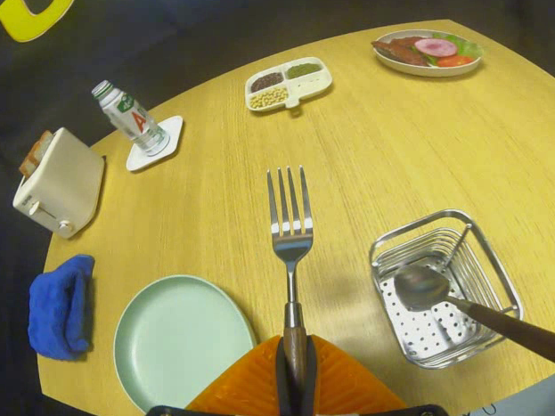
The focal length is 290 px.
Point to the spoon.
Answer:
[487, 317]

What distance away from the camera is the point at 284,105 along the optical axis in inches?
17.90

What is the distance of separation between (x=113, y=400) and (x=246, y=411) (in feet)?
1.197

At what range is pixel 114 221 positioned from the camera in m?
0.457

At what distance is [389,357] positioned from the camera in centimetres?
20.1

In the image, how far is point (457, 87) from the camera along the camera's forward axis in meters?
0.352

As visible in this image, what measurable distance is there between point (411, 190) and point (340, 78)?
297 millimetres

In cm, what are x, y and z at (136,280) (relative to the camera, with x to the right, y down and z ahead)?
(-20.2, 11.4, 36.1)

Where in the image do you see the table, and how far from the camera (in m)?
(435, 151), 0.306 m

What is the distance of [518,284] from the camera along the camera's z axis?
0.604 ft

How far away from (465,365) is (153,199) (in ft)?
1.600

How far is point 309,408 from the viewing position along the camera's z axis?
7.3 cm

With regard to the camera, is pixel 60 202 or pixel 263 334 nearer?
pixel 263 334

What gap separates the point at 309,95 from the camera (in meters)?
0.440

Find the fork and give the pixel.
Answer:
(289, 228)

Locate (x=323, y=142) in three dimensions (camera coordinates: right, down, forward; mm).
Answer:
(62, -104, 380)

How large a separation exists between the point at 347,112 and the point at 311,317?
326 millimetres

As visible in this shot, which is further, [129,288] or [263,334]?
[129,288]

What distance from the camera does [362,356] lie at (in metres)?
0.212
